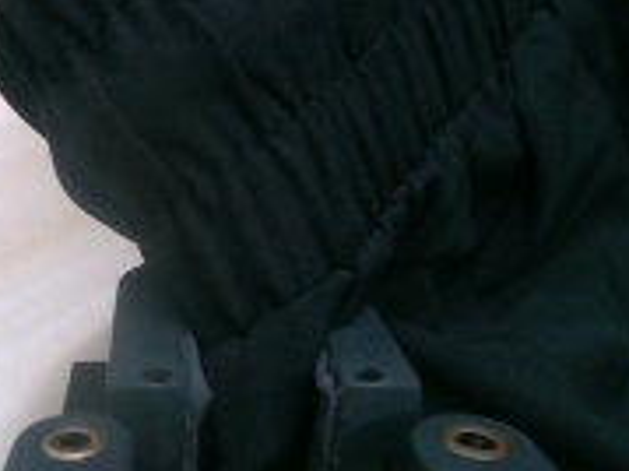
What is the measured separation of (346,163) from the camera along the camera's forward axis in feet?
0.32

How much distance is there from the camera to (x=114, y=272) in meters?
0.20

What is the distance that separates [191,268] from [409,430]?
0.03 metres

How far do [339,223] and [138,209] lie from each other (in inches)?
0.97

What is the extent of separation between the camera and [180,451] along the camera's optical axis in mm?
78

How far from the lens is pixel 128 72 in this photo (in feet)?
0.27

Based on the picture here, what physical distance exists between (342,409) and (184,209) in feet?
0.09

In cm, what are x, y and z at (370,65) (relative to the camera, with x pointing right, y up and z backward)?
(0.7, 2.2, -10.2)

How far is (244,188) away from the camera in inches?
3.49

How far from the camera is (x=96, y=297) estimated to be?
0.631 feet

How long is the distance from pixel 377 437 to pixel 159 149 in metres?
0.04

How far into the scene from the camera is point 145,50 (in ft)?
0.28

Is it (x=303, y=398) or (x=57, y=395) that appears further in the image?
(x=57, y=395)

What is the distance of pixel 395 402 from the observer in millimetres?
80

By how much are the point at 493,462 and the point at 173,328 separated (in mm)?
37

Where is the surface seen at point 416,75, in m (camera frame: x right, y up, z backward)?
(0.013, 0.022, -0.111)

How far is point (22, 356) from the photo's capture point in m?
0.17

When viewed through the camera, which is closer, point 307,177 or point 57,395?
point 307,177

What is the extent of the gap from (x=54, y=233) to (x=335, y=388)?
5.62 inches

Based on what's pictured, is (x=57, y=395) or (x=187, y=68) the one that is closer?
(x=187, y=68)

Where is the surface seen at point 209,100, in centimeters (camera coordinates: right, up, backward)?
(-1.2, 1.5, -8.7)
